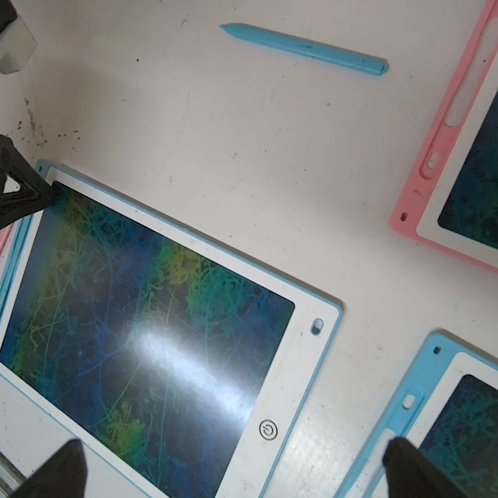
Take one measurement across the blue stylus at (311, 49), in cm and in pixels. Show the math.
Real span ~ 12.1 cm
Opposite edges: (221, 26), (387, 69)
Span in the image = sqrt((387 - 221)**2 + (69 - 26)**2) = 171 px
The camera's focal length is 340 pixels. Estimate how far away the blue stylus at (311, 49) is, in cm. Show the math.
Distance from the camera = focal length * real span / span in the image = 340 * 12.1 / 171 = 24.1 cm
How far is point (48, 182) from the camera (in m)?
0.306
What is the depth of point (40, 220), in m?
0.309
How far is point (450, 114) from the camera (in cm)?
20.4
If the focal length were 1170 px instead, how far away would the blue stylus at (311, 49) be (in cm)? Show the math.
Distance from the camera = focal length * real span / span in the image = 1170 * 12.1 / 171 = 82.8 cm
